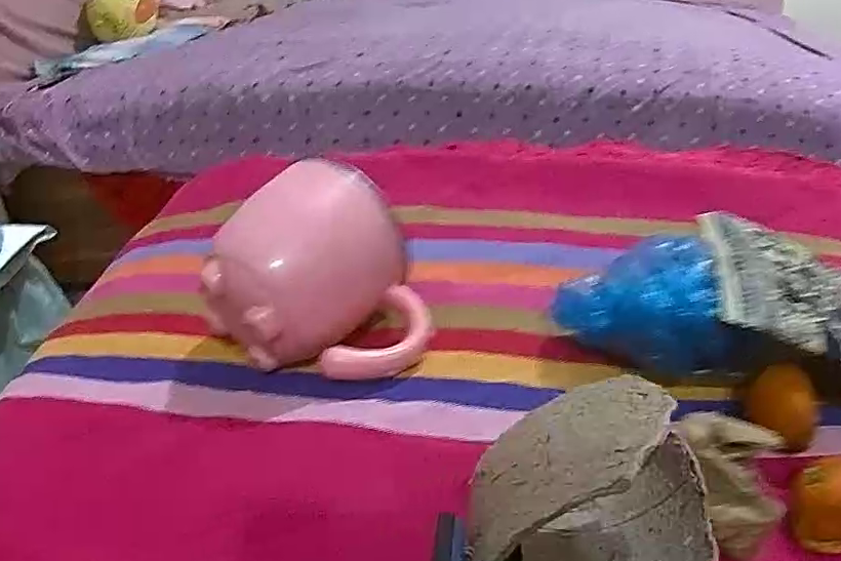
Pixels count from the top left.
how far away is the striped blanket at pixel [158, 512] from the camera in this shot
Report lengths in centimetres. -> It's roughly 20.3 cm from the lens.
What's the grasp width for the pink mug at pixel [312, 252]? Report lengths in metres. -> I'd say 0.085 m.
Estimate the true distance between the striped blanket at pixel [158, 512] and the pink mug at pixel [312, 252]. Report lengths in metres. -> The distance is about 0.115 m.
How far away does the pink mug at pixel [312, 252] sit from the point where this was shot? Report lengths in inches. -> Roughly 9.5 in.
